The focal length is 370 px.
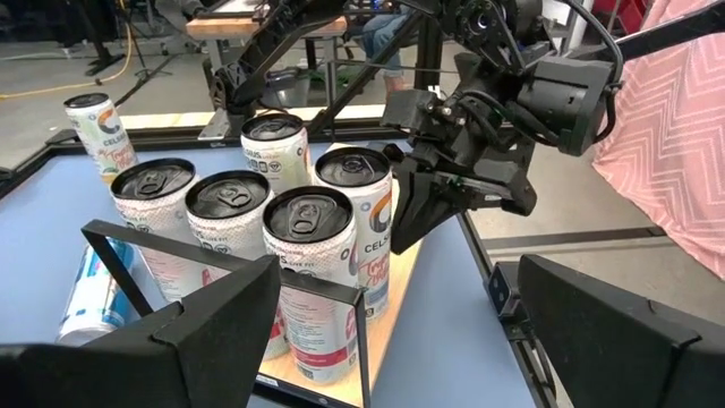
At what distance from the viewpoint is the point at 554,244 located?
179.1 centimetres

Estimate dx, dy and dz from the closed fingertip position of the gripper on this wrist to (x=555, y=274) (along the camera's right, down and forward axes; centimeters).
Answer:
(3.6, -0.3, -2.1)

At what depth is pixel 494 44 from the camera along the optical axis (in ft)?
1.06

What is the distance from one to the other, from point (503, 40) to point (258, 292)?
32.2 centimetres

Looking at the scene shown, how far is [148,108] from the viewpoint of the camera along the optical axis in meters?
3.20

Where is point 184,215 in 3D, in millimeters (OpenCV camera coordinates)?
(-124, 6, 248)

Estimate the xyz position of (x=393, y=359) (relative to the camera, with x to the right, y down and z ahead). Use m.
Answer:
(0.027, 0.148, 0.356)

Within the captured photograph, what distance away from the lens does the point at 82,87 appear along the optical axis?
12.192 feet

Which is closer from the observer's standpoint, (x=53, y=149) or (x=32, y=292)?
(x=32, y=292)

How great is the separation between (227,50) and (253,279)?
232.0 centimetres

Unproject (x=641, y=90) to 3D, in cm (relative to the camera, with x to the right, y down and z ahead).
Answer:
(153.1, -65.3, 200.7)

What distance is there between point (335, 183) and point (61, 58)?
6.18 m

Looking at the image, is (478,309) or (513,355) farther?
(478,309)

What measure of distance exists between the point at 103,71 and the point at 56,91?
2.109ft

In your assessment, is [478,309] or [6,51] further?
[6,51]

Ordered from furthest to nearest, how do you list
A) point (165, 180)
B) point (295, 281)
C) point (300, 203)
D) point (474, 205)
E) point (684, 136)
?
point (684, 136) → point (474, 205) → point (165, 180) → point (300, 203) → point (295, 281)

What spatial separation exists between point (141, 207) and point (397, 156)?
238 millimetres

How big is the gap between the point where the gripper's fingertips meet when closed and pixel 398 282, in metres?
0.28

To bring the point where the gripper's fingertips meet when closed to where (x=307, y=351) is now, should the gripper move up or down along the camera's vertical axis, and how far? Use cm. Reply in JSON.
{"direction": "down", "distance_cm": 8.4}

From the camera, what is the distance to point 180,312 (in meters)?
0.07

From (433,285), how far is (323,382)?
19.4cm

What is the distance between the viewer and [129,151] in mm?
560

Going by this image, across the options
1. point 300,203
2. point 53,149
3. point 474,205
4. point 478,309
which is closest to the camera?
point 300,203

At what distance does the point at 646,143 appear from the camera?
2006 mm

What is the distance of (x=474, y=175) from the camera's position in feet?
1.03

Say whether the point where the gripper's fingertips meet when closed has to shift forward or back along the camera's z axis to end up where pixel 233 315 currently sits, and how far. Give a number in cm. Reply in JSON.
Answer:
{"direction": "back", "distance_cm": 3.3}

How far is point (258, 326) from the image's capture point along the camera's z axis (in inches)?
3.52
